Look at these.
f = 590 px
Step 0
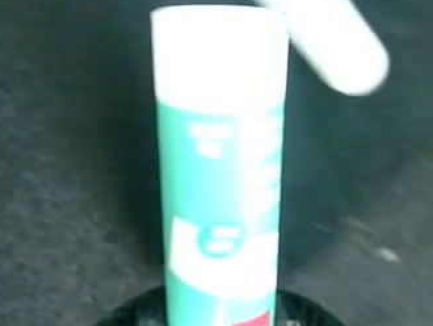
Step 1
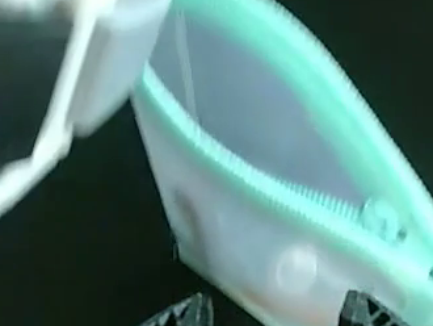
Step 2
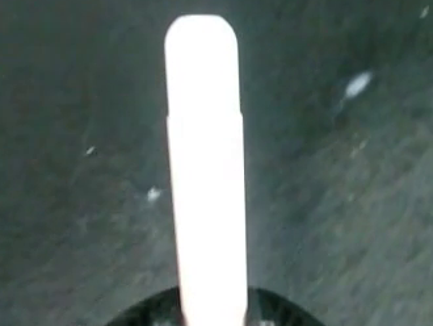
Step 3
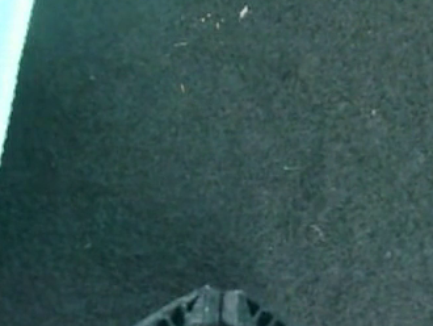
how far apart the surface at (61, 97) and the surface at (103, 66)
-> 14 mm
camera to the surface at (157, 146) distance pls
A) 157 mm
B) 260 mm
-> A
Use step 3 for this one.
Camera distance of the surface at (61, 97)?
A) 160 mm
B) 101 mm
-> A
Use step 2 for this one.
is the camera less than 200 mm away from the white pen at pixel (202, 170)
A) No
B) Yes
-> B
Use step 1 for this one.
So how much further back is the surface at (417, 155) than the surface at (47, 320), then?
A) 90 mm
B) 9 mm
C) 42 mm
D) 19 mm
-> A
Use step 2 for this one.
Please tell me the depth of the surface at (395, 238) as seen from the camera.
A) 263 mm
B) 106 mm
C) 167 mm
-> C
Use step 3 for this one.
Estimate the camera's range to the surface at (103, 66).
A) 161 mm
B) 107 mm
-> A
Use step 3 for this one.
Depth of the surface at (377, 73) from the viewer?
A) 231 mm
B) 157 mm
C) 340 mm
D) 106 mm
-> B
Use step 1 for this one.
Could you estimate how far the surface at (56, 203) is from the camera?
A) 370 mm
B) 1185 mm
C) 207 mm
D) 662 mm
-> A
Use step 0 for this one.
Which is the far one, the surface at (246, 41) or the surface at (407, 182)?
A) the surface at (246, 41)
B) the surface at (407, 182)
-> B
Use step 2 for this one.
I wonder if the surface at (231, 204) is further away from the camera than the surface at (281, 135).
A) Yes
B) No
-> B
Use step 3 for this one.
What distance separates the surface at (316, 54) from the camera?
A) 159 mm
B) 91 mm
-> A
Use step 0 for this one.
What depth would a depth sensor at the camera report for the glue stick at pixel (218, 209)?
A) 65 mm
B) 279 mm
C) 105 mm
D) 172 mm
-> C
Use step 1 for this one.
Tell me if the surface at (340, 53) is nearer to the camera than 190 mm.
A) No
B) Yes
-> A
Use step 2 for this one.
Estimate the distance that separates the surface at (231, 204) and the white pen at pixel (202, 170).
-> 10 mm
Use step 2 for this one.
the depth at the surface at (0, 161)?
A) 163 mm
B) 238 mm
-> A
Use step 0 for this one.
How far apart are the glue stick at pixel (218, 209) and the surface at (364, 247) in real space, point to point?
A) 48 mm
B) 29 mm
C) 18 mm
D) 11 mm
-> A
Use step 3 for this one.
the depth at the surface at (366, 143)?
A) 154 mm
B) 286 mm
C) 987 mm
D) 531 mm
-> A
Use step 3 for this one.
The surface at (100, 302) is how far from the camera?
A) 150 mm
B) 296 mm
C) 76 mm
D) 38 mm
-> A
